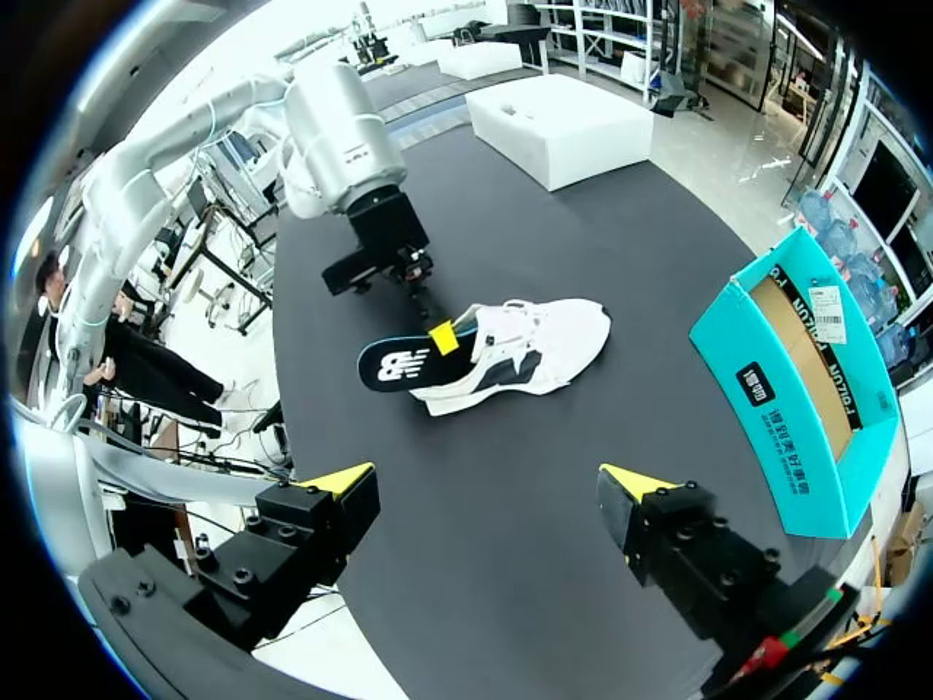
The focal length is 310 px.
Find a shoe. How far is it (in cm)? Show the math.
Location: (532, 349)
Edge pixels: (500, 307), (517, 390)
Size in the image = √((517 − 500)² + (390 − 307)²) = 85 px
Real size ≈ 10.9 cm
Distance from the camera = focal length × real size / size in the image = 310 × 10.9 / 85 = 39.8 cm
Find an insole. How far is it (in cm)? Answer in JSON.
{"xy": [406, 363], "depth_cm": 33.7}
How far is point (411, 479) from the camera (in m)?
0.404
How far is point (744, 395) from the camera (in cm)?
31.5
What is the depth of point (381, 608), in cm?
33.2
